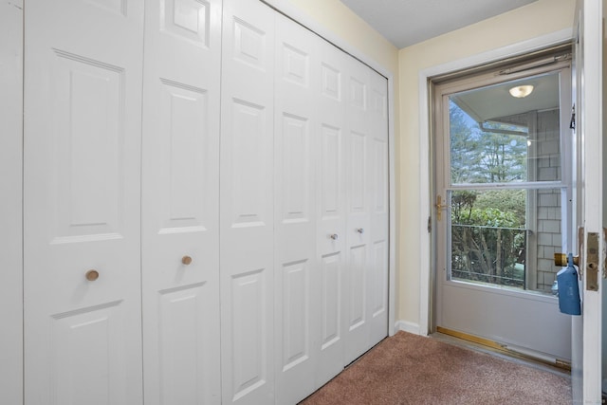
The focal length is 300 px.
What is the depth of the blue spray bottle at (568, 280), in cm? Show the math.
Endpoints: (569, 253), (574, 315)
Physical size ≈ 21.1 cm
Size in the image = √((574 - 569)² + (315 - 253)²) = 62 px
Depth = focal length × physical size / size in the image = 300 × 21.1 / 62 = 102.1 cm
